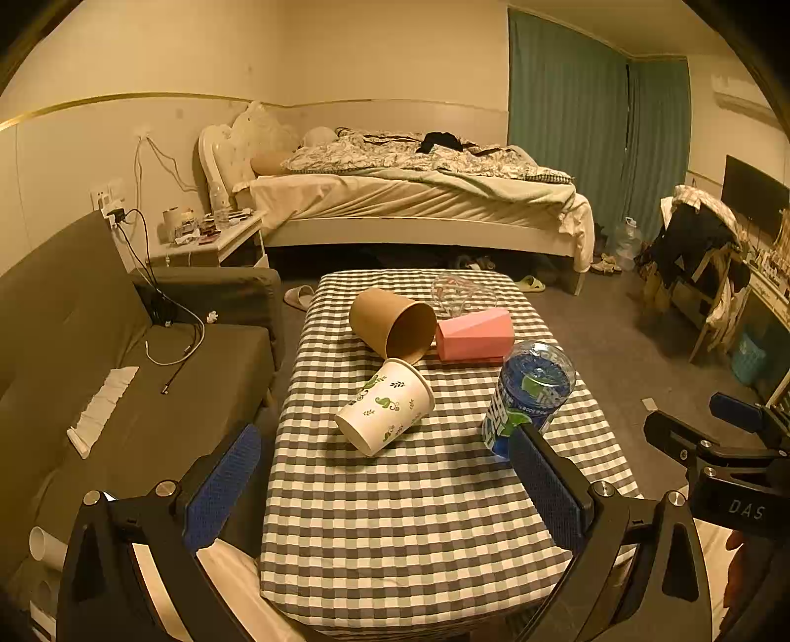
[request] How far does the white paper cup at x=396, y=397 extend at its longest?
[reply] That's around 9.1 centimeters.
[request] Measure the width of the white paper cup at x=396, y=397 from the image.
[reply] 5.7 centimeters, roughly.
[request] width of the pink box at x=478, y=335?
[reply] I'd put it at 6.3 centimeters.
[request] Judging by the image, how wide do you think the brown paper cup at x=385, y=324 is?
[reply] That'd be about 7.6 centimeters.
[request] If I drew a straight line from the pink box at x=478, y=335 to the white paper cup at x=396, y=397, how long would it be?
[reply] It's about 15.1 centimeters.
